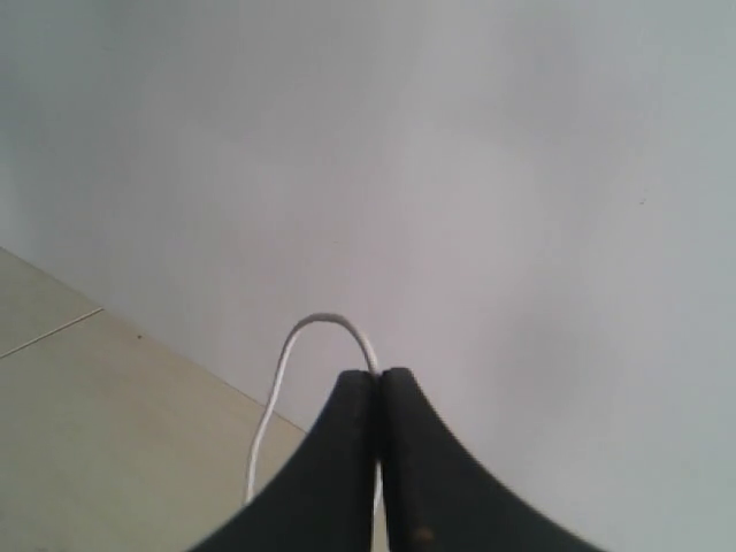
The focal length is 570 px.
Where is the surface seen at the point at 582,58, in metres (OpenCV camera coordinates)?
(0.197, -0.179, 0.522)

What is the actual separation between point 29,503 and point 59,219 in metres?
0.543

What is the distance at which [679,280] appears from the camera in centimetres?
54.6

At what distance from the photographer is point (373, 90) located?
64.4 centimetres

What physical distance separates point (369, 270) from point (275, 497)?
66.7 centimetres

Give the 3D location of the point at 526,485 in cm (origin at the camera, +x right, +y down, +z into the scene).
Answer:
(20.2, 29.3, 72.3)

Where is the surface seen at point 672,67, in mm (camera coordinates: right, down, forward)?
(261, -160, 489)

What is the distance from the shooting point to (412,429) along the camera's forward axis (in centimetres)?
9.0

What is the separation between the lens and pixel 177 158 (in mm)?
859

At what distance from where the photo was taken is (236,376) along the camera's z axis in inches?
38.77

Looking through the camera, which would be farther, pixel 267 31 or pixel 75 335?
pixel 75 335

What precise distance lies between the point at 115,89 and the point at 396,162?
0.492 m

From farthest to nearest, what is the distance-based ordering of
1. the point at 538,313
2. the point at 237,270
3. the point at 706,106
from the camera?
1. the point at 237,270
2. the point at 538,313
3. the point at 706,106

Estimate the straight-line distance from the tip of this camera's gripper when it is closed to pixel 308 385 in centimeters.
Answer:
78.7

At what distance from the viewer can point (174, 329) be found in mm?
1034

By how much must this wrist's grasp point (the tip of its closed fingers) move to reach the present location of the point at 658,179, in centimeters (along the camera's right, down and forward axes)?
(26.7, -10.2, 40.5)

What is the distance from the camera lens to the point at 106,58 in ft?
2.817

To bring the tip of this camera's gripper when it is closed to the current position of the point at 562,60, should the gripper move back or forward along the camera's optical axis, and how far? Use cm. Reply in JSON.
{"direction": "forward", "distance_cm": 41.1}

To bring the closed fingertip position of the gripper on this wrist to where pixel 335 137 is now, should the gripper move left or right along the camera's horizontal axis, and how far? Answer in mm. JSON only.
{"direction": "left", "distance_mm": 39}

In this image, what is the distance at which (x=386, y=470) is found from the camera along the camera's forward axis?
0.102 m

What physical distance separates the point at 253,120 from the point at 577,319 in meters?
0.472

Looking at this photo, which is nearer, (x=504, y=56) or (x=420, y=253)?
(x=504, y=56)

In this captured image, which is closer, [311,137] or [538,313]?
[538,313]

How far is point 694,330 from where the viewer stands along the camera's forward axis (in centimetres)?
55.5

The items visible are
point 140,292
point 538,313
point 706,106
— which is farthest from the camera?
point 140,292

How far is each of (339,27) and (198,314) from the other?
558 millimetres

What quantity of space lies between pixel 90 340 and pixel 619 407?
898 mm
